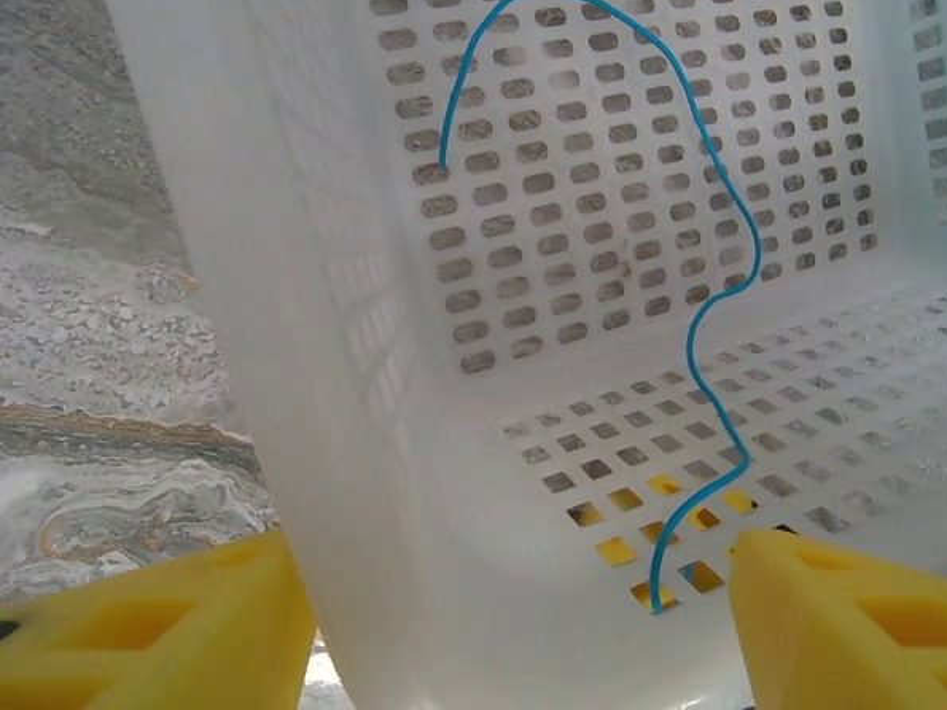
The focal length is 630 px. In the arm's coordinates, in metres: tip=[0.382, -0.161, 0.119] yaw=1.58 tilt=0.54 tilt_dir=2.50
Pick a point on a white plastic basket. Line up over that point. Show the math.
White plastic basket: pixel (454, 347)
Spot straight below the gripper: (412, 438)
Gap right in the picture: about 0.011 m
Gap up in the picture: about 0.028 m
Picture right, in the arm's axes = (cos(yaw), sin(yaw)) = (cos(1.58), sin(1.58)) = (-0.009, 1.000)
Picture up, in the arm's axes = (-sin(yaw), cos(yaw)) = (-1.000, -0.009)
Move = gap right * picture right + gap up * picture up = 0.011 * (-0.009, 1.000) + 0.028 * (-1.000, -0.009) = (-0.028, 0.011) m
New position = tip + move = (0.382, -0.161) + (-0.028, 0.011) = (0.354, -0.150) m
Distance to move = sqrt((-0.028)^2 + 0.011^2) = 0.030 m
Lined up to begin with (within 0.02 m)? 0.030 >= 0.02, so no
